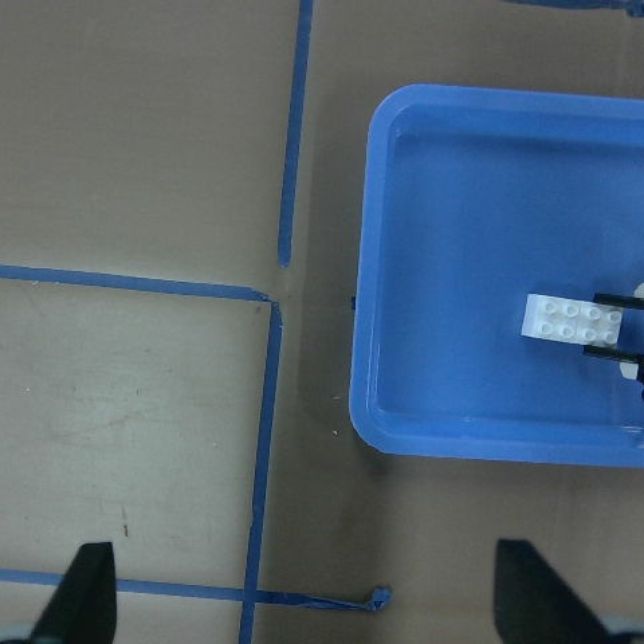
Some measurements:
Ignoring sideways offset, the white blocks at (572, 318) are ahead of the fingertips along the gripper's axis by 12 inches.
Relative to the jaws, the side-to-side position of the white blocks at (572, 318) is 9 inches right.
To face the white blocks at (572, 318) head-on, the arm should shift in its camera frame up.
